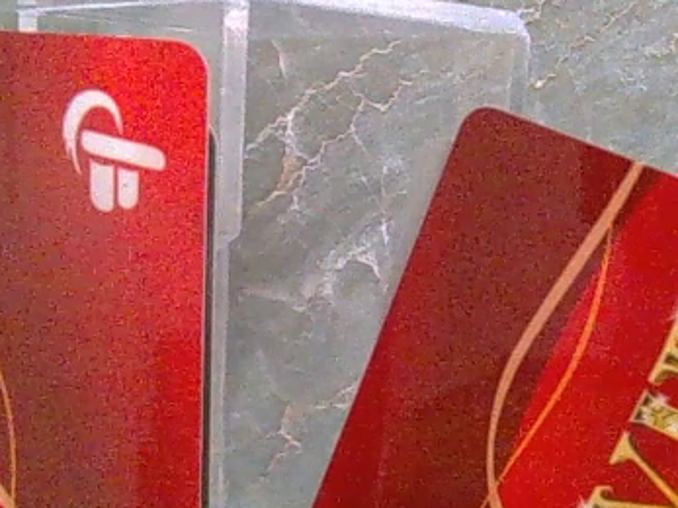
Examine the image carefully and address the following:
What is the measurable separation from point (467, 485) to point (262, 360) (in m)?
0.07

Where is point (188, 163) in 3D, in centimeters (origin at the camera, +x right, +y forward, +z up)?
(-1.6, 8.4, 1.0)

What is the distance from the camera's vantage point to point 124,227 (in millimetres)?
84

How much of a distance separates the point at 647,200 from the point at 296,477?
103 millimetres

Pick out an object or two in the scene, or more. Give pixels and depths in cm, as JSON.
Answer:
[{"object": "upright red credit card", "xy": [34, 305], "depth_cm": 8.5}, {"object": "tilted red credit card", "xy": [661, 381], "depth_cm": 8.0}]

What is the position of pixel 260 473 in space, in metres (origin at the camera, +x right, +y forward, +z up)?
(-0.016, 0.152, -0.044)

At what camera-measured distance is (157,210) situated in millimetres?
84

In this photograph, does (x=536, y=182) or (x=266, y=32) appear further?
(x=266, y=32)

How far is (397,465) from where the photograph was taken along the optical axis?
8.8 cm

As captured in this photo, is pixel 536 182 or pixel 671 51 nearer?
pixel 536 182

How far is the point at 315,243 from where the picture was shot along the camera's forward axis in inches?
5.97

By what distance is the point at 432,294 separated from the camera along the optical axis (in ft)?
0.29

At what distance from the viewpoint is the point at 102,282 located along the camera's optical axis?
8.5 cm

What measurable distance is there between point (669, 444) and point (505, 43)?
0.393 ft

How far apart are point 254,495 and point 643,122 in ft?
0.50

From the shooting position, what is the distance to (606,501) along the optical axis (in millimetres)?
82

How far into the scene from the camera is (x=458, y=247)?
0.09 m

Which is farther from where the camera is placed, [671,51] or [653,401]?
[671,51]
